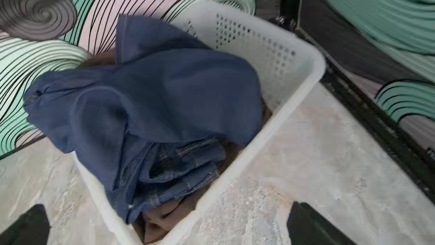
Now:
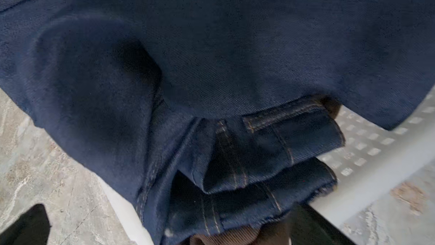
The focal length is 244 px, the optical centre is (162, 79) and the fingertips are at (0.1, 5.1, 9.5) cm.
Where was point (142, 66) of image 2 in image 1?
[117, 118]
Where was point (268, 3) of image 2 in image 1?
[178, 88]
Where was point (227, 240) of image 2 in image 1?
[163, 209]
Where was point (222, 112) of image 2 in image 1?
[160, 139]
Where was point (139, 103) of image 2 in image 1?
[115, 134]
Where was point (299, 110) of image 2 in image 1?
[205, 143]
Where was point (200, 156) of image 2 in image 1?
[147, 161]
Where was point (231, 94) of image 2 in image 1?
[165, 131]
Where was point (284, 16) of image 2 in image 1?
[186, 94]
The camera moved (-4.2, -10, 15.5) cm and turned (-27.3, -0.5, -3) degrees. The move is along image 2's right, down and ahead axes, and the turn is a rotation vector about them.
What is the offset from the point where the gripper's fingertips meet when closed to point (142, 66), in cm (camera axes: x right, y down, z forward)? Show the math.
Match in image 1: (117, 118)
Lens distortion: small, but non-square pixels can throw off triangulation
Depth ~ 15.1 cm
Right of the camera = (x - centre x) * depth / focal length = (142 - 162) * 15.1 / 244 = -1.2 cm
Down from the camera = (y - centre y) * depth / focal length = (66 - 79) * 15.1 / 244 = -0.8 cm
From the fingertips = (right, down, depth) - fingertips = (-1.2, -0.8, 15.1) - (0.1, 5.1, 9.5) = (-1.3, -5.9, 5.6) cm
Would the fingertips close on that exact spot? no
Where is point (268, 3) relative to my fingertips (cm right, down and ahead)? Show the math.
Match in image 1: (178, 88)
Lens distortion: small
Without the rotation = (178, 88) rotated by (27.3, 0.5, 3) degrees = (185, -35)
Parallax in x = 185 - 268 = -83 px
Pixels from centre = 185 - 162 = 23 px
Depth = (focal length * move right - pixels from centre * move ahead) / parallax = (244 * (-4.2) - 23 * 15.5) / (-83) = (-1024.8 - 356.5) / (-83) = -1381.3 / (-83) = 16.6 cm
Right of the camera ~ 7.2 cm
Down from the camera ~ -4.8 cm
From the fingertips = (right, down, depth) - fingertips = (7.2, -4.8, 16.6) - (0.1, 5.1, 9.5) = (7.1, -9.9, 7.1) cm
Would the fingertips close on that exact spot? no
